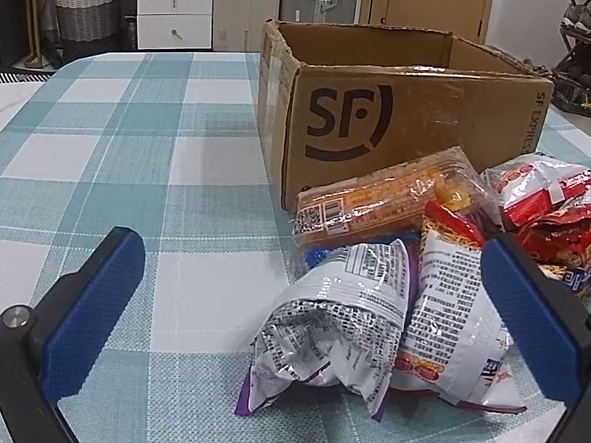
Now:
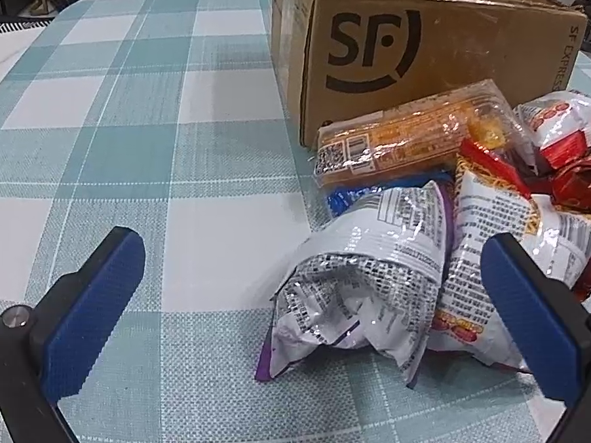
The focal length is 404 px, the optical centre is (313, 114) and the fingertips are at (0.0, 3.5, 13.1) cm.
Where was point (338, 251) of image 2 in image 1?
[310, 297]
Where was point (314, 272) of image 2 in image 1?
[289, 316]
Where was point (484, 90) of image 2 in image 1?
[450, 157]
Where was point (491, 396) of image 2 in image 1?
[458, 433]
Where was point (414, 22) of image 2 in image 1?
[386, 96]
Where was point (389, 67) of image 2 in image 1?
[363, 137]
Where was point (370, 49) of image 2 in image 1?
[346, 121]
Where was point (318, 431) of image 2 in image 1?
out of view
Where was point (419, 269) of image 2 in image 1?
[382, 314]
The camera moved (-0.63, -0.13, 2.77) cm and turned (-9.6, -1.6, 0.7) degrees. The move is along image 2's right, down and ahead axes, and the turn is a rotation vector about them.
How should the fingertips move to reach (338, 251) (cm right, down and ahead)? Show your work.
In image 1: (310, 297)
Lens distortion: too large to triangulate
Depth by eye: about 16.8 cm
Right of the camera: about 1.1 cm
Down from the camera: about 5.9 cm
Offset = (right, down, depth) - fingertips = (1.1, 5.9, 16.8) - (0.0, 3.5, 13.1) = (1.1, 2.4, 3.7) cm
Between the fingers? no
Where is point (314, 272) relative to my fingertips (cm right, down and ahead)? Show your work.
In image 1: (289, 316)
Lens distortion: too large to triangulate
Depth by eye: about 16.9 cm
Right of the camera: about 0.1 cm
Down from the camera: about 7.0 cm
Offset = (right, down, depth) - fingertips = (0.1, 7.0, 16.9) - (0.0, 3.5, 13.1) = (0.1, 3.5, 3.8) cm
Between the fingers? no
